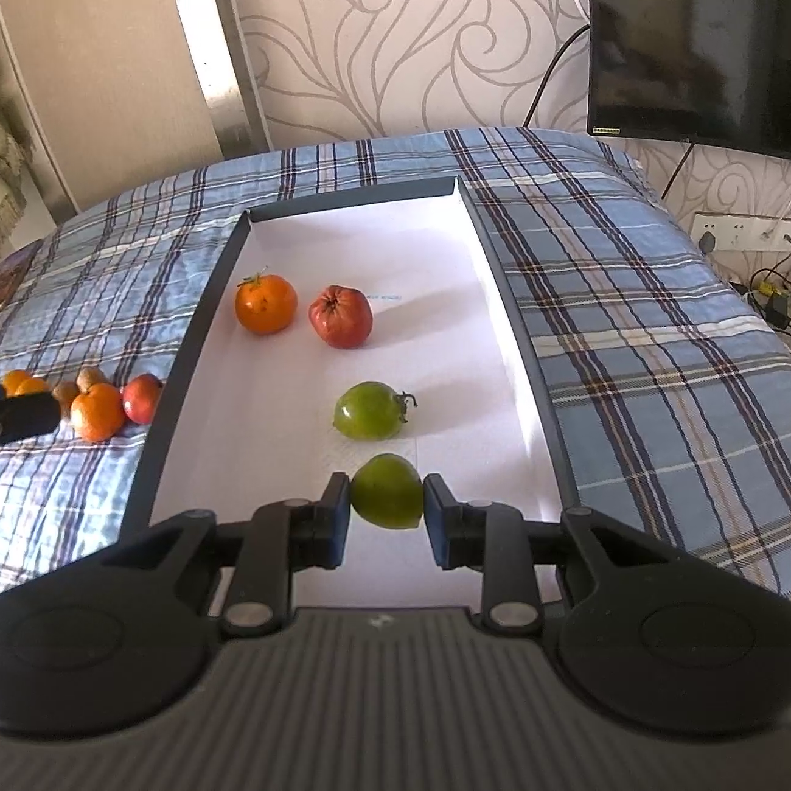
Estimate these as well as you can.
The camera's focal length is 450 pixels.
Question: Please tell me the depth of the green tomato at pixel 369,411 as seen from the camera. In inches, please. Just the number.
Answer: 7.8

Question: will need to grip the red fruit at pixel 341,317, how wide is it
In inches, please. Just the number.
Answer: 1.4

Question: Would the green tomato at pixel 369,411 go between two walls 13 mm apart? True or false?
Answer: false

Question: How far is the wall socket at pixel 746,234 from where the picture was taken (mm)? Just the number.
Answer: 666

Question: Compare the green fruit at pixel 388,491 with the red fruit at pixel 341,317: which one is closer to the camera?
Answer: green fruit

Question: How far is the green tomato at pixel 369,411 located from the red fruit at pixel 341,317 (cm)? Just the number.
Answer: 6.1

